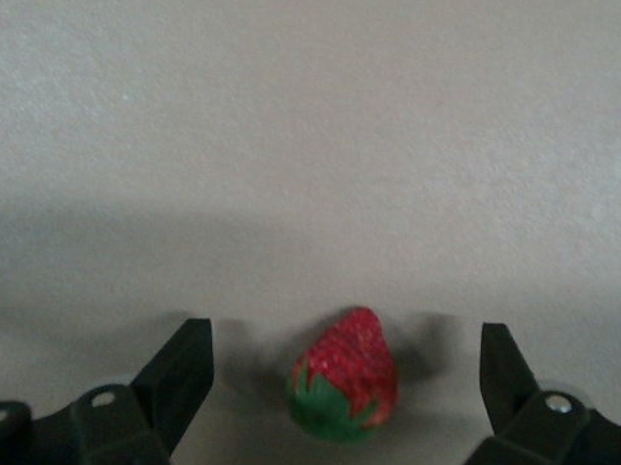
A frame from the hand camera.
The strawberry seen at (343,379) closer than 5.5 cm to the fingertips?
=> yes
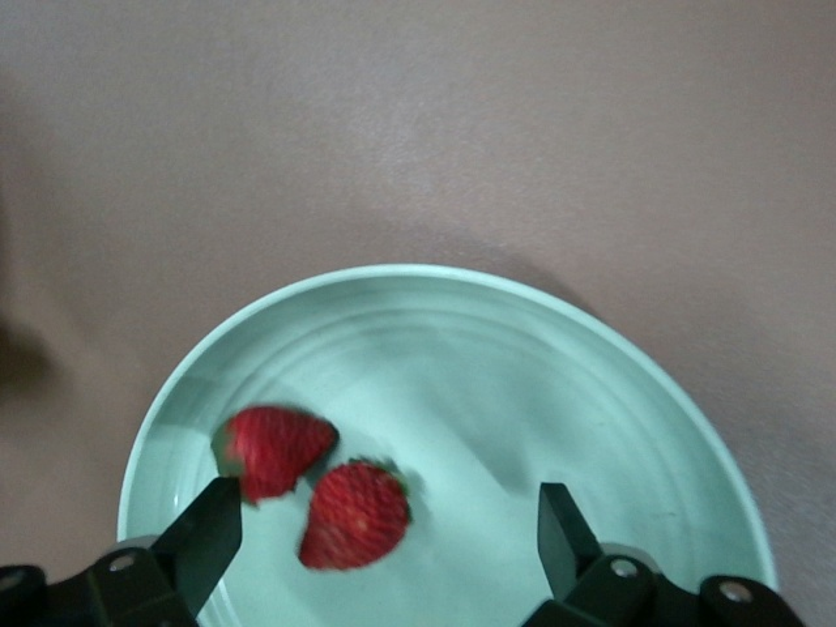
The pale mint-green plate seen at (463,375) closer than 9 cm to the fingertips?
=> yes
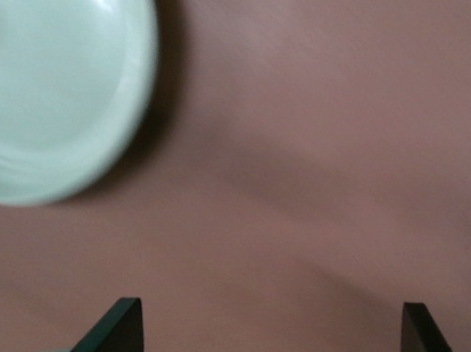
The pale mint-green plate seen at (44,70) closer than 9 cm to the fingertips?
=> no
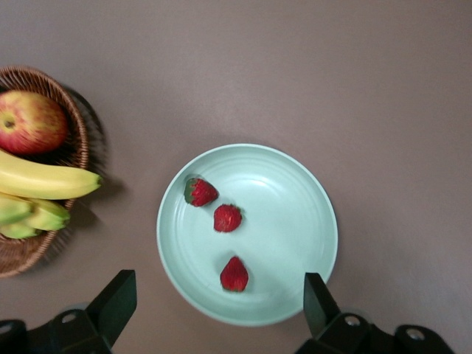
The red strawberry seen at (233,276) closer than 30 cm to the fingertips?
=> yes
